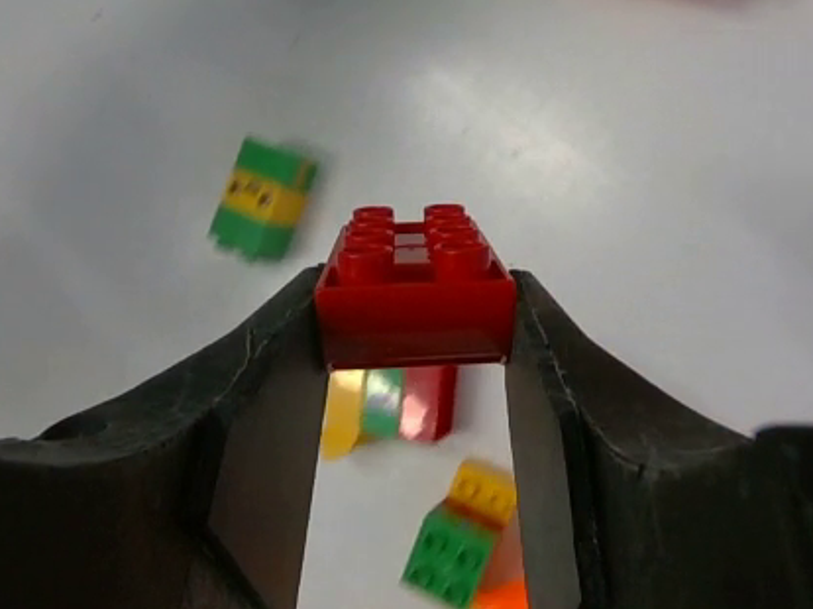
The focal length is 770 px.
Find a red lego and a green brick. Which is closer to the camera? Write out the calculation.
Red lego: pixel (411, 293), depth ~ 12.9 cm
Green brick: pixel (454, 549), depth ~ 33.2 cm
Compare the depths: 12.9 < 33.2
Closer: red lego
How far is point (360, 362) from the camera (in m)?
0.133
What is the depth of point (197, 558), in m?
0.070
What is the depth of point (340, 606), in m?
0.399
